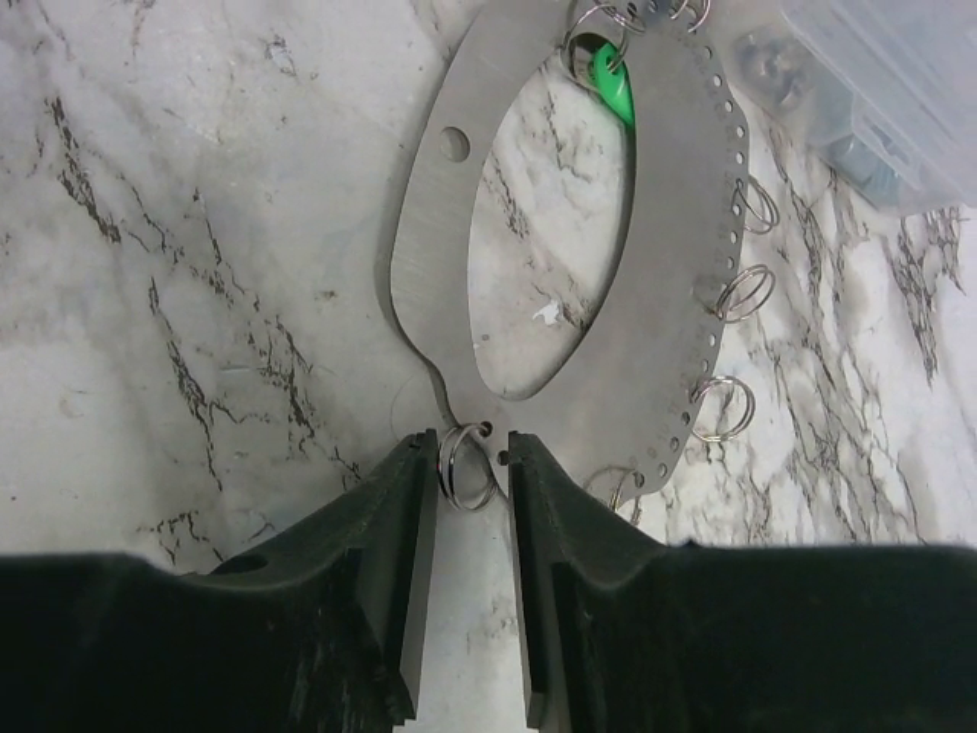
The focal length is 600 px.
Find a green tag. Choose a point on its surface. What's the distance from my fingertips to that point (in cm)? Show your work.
Where the fingertips would meet: at (469, 449), depth ≈ 14.9 cm
Green tag: at (612, 84), depth ≈ 18.4 cm
Ahead = object depth − fingertip depth = 18.4 − 14.9 = 3.5 cm
Right of the fingertips ≈ 4.3 cm
Down from the fingertips ≈ -10.8 cm
Distance = √(ahead² + right² + down²) = √(3.5² + 4.3² + (-10.8)²) = 12.1 cm
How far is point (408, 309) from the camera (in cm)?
15.5
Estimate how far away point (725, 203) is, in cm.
20.6
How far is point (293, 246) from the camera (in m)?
0.142
